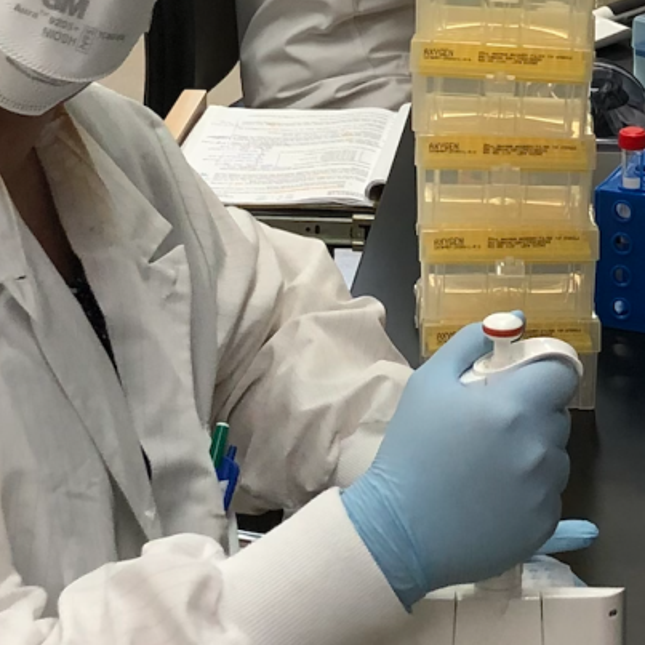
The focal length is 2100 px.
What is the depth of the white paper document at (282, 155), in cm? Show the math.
Opposite edges: (182, 149), (398, 145)
Physical span ≈ 23.7 cm
Span in pixels = sqrt((398 - 182)^2 + (149 - 145)^2) = 216 px
Distance from the camera = focal length * physical span / span in pixels = 2100 * 23.7 / 216 = 230.4 cm
